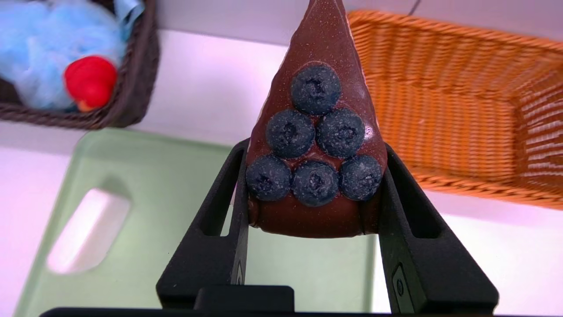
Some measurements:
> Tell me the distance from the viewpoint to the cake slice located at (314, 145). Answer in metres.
Around 0.103 m.
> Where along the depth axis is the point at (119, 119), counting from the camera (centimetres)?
It's roughly 32.1 cm from the lens.
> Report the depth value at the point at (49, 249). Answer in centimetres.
The point at (49, 249) sits about 33.1 cm away.
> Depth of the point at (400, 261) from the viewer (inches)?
I'd estimate 3.4 in.
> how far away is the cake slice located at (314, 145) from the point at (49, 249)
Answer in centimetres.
roughly 38.2 cm
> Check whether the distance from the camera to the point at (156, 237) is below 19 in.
Yep.
